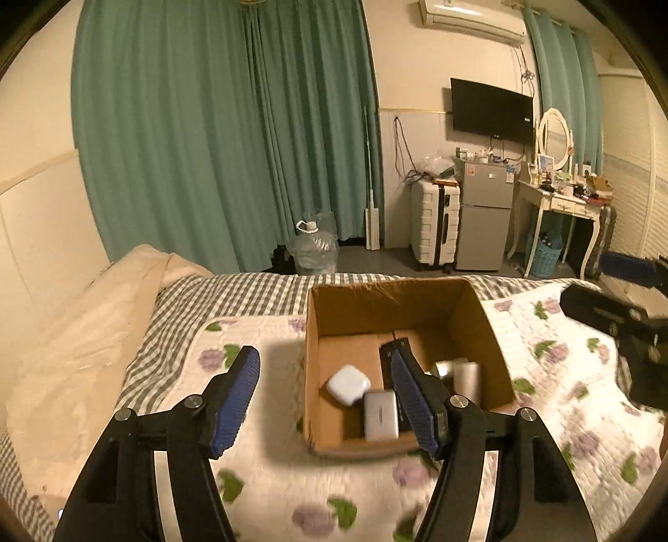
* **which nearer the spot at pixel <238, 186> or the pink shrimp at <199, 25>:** Not in the image
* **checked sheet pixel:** <250, 292>
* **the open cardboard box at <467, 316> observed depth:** 310 mm
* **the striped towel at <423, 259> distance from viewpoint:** Not visible
